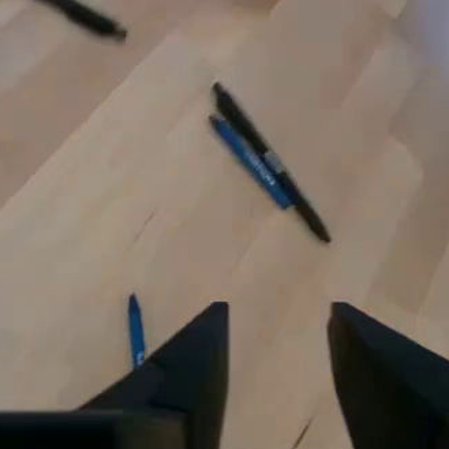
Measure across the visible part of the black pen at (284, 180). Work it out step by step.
Real size ≈ 14.3 cm
Opposite edges: (213, 88), (330, 239)
Size in the image = sqrt((330 - 213)^2 + (239 - 88)^2) = 191 px
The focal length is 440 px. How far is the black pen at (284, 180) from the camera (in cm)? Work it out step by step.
Distance from the camera = focal length * real size / size in the image = 440 * 14.3 / 191 = 32.9 cm
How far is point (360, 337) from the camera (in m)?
0.083
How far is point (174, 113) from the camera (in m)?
0.317
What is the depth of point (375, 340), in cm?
8.2
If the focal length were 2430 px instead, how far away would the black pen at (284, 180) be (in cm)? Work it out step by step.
Distance from the camera = focal length * real size / size in the image = 2430 * 14.3 / 191 = 181.9 cm
